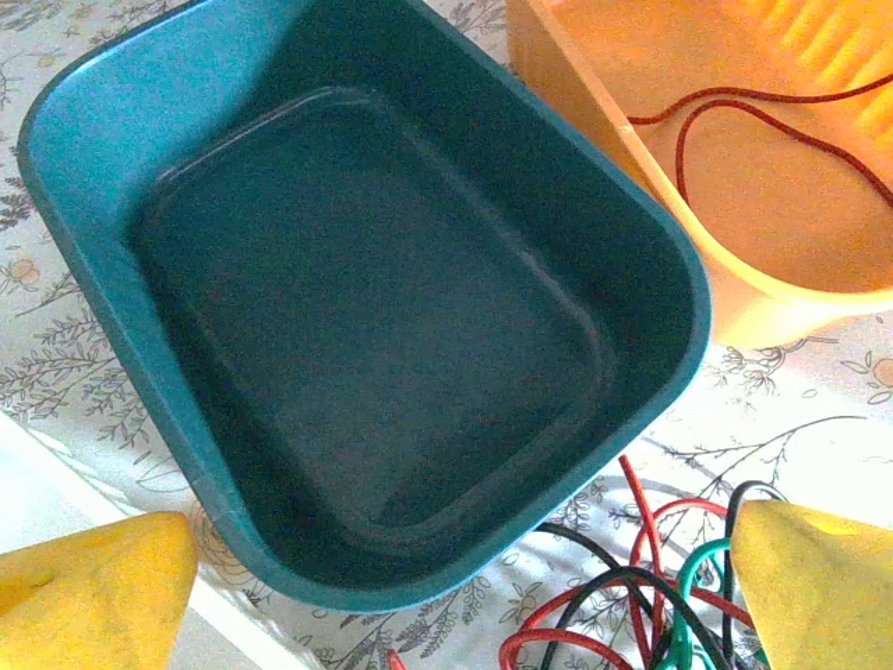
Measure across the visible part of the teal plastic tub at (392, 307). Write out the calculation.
Actual size ≈ 16.3 cm
Edges: (143, 398), (577, 134)
Size in pixels = √((577 − 143)² + (398 − 134)²) = 508 px
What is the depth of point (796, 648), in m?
0.077
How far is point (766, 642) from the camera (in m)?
0.085
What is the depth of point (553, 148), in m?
0.198
